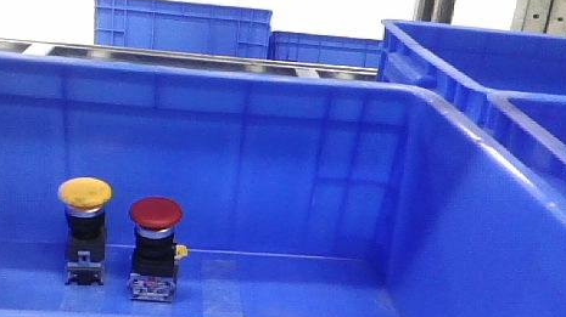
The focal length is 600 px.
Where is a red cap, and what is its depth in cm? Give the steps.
Pixel: (150, 213)
Endpoints: (129, 213), (181, 213)
Size in the image = 181 - 129 = 52 px
Real size ≈ 3.8 cm
Distance = focal length × real size / size in the image = 600 × 3.8 / 52 = 43.8 cm
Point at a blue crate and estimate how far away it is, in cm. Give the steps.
Pixel: (134, 22)
Endpoints: (95, 18), (269, 34)
Size in the image = √((269 - 95)² + (34 - 18)²) = 175 px
Real size ≈ 41.7 cm
Distance = focal length × real size / size in the image = 600 × 41.7 / 175 = 143.0 cm
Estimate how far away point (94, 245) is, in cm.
45.7
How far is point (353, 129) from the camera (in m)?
0.477
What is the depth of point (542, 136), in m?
0.393
